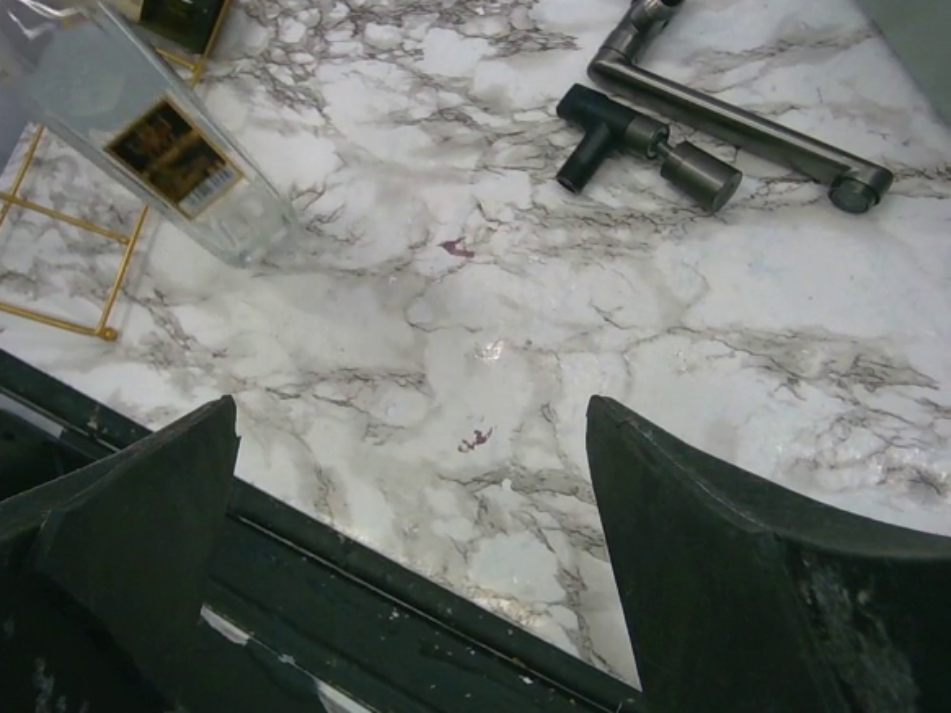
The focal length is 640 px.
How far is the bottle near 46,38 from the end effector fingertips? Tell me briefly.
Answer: Around 0.281 meters to the bottle near 46,38.
